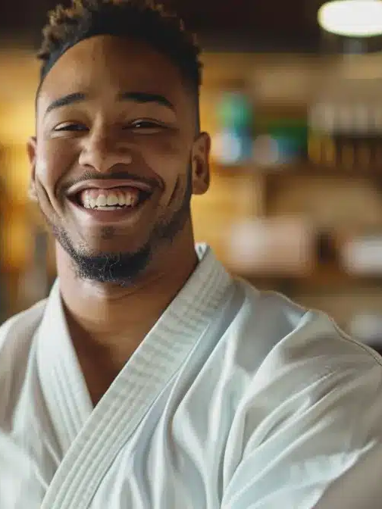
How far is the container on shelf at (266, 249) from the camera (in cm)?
479.7
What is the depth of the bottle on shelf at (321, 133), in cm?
492.6
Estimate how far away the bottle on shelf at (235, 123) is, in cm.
480.1
